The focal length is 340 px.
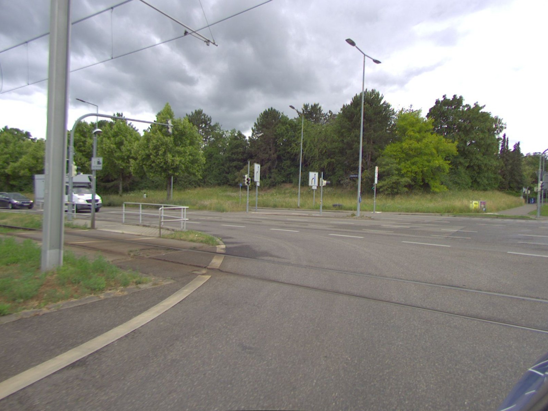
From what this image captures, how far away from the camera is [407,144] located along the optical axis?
46.5 m

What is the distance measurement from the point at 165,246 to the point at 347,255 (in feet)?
18.2

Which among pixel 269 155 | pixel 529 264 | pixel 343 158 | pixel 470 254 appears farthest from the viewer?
pixel 269 155

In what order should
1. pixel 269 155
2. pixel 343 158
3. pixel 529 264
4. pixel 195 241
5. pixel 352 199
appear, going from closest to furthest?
pixel 529 264 → pixel 195 241 → pixel 352 199 → pixel 343 158 → pixel 269 155

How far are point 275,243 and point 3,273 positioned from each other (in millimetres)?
7211

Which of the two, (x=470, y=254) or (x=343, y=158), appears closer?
(x=470, y=254)

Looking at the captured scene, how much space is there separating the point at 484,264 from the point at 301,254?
427cm

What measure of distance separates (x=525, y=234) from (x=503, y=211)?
23148 millimetres

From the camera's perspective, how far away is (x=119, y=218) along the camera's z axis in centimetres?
2191

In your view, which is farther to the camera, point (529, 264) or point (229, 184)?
point (229, 184)

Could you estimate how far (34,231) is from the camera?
15514 millimetres

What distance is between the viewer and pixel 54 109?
627 centimetres

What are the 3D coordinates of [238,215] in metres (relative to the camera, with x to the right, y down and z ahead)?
(-2.83, 0.76, 26.84)

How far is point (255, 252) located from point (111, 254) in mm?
3871

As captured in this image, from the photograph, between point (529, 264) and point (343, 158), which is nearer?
point (529, 264)

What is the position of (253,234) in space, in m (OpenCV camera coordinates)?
(-0.86, 1.15, 13.98)

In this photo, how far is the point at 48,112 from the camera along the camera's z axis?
20.5 ft

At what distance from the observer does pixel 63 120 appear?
6.37 meters

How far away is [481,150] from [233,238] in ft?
184

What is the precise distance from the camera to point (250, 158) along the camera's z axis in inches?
2475

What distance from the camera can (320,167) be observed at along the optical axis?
5469 centimetres

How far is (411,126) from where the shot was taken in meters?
48.4

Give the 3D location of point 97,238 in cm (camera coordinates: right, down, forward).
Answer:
(-642, 117, 1222)
